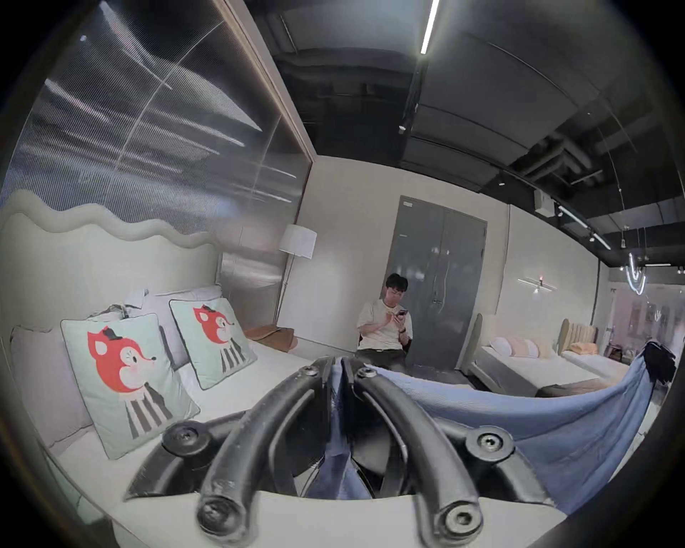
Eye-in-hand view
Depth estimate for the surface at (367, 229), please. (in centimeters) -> 272.9
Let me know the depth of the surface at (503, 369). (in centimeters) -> 169.0
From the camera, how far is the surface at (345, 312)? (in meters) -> 2.741
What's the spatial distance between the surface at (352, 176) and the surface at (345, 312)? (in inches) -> 76.8
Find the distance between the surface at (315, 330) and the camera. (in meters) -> 2.773
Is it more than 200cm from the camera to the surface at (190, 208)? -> no
